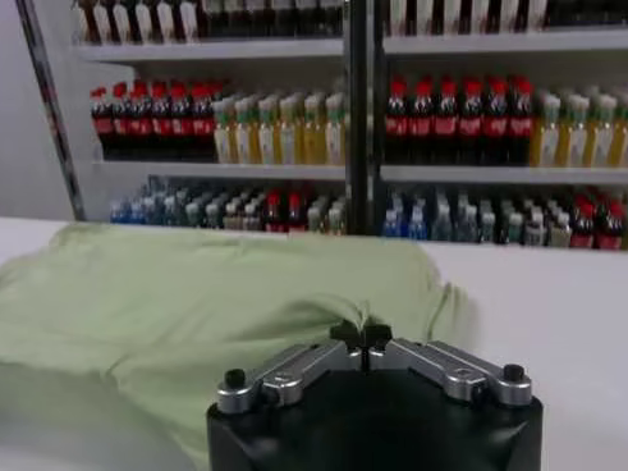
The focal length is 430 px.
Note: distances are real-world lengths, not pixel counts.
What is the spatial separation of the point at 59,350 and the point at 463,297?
384 millimetres

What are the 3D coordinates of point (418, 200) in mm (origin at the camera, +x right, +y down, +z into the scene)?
(359, -120, 1423)

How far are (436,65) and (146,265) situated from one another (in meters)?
1.206

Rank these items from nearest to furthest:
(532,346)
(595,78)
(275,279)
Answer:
1. (532,346)
2. (275,279)
3. (595,78)

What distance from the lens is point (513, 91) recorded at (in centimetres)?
115.5

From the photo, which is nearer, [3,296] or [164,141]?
[3,296]

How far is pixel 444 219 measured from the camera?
4.171 ft

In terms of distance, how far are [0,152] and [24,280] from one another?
2.304 meters

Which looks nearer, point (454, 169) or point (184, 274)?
point (184, 274)

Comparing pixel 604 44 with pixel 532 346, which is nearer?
pixel 532 346

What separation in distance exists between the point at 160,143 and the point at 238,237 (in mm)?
972

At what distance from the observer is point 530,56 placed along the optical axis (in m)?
1.349

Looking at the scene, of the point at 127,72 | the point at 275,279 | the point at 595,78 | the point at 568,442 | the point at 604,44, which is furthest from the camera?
the point at 127,72

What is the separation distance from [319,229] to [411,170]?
0.361 metres

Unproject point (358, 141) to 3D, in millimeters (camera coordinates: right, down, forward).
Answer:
(126, -261, 1176)

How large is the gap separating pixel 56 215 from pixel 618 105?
2646 mm

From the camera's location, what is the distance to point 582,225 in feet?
3.856

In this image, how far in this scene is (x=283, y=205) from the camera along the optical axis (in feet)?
4.762

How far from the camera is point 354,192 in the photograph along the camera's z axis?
123.3 centimetres

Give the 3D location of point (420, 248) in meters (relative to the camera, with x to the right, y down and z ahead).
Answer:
(0.142, 0.018, 0.554)

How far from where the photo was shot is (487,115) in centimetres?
117.2

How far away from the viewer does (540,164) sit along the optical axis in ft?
3.826

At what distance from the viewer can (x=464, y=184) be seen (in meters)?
1.451
